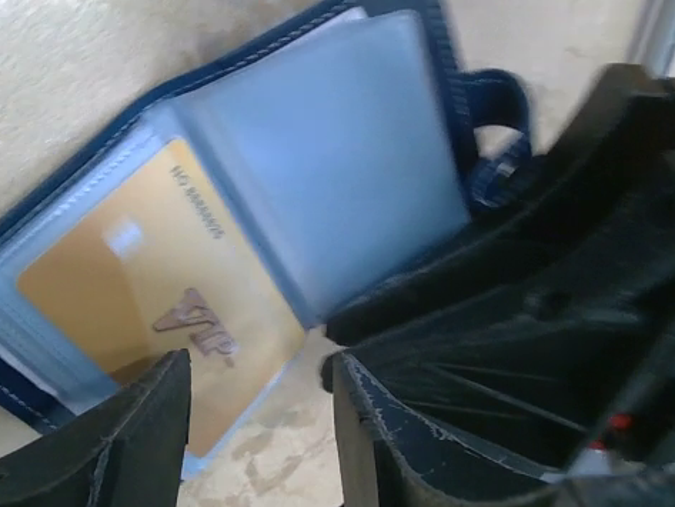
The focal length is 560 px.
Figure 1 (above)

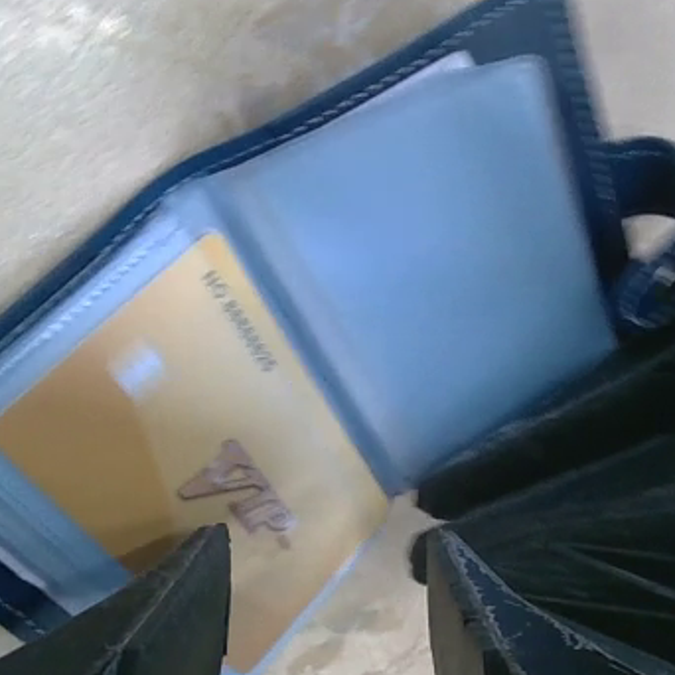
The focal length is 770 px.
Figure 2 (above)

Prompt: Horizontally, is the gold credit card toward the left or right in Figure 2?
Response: left

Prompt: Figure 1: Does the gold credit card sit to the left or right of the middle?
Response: left

